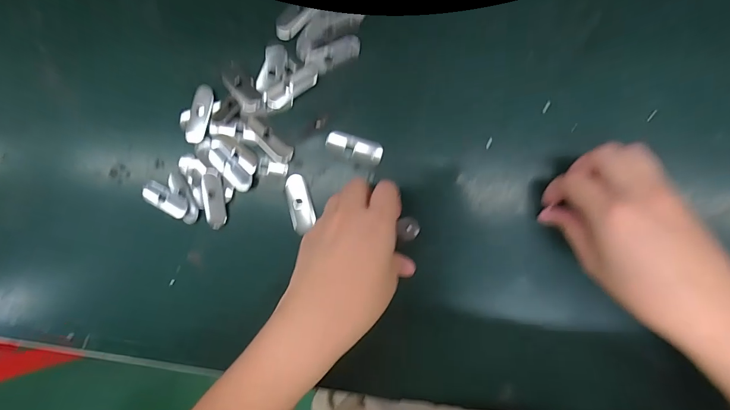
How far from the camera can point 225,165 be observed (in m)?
0.330

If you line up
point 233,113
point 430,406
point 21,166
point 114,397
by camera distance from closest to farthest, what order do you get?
point 430,406 → point 233,113 → point 21,166 → point 114,397

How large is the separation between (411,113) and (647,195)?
185 mm

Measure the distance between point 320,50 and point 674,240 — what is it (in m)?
0.291

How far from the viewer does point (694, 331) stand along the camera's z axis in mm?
203

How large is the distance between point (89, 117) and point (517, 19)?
16.06 inches

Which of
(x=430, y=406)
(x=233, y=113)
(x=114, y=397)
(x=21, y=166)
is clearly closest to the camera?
(x=430, y=406)

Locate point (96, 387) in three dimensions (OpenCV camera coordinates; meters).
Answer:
(-0.845, 0.575, 1.144)

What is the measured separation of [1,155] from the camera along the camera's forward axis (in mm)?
373

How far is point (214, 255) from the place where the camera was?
33.8cm

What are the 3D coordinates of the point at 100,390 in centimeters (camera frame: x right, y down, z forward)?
(-83.5, 58.7, 114.8)

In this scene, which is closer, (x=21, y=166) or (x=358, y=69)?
(x=358, y=69)

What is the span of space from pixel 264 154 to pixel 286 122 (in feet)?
0.117

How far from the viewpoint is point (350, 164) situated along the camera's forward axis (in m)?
0.319

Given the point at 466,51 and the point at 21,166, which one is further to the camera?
the point at 21,166

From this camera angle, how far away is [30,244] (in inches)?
15.24

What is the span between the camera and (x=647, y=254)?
0.690 feet

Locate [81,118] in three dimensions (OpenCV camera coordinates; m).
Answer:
(-0.281, -0.086, 0.360)

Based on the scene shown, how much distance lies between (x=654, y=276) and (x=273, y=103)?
303mm

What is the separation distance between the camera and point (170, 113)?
34.3cm

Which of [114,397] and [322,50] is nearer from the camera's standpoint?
[322,50]

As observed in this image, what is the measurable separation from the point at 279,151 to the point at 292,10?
12.5 cm

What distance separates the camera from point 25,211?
15.10 inches
